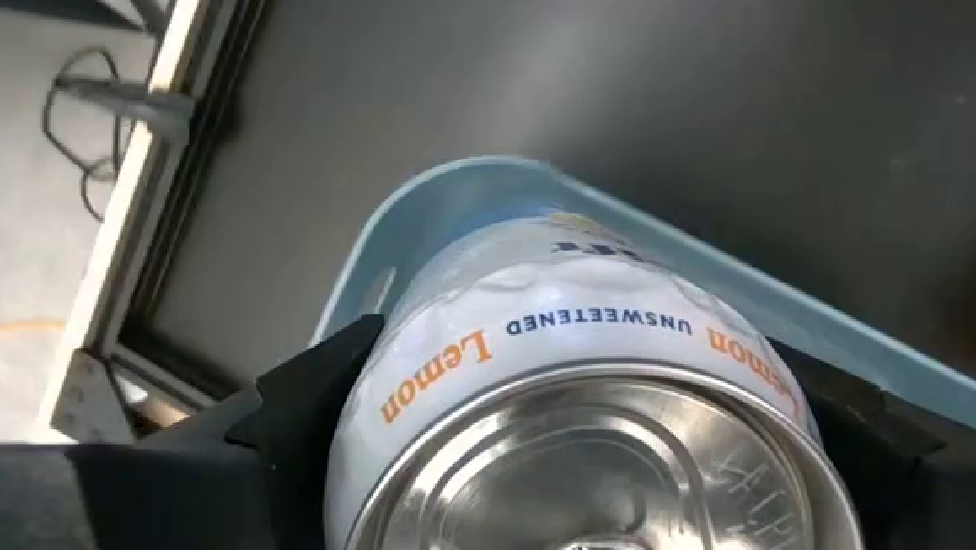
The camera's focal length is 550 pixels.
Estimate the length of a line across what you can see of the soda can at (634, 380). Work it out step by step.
Real size ~ 5.6 cm
Edge pixels: (358, 380), (794, 380)
Size in the image = 794 - 358 = 436 px
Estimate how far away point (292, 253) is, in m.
0.324
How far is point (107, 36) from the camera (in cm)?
119.7
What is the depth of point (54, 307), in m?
1.363
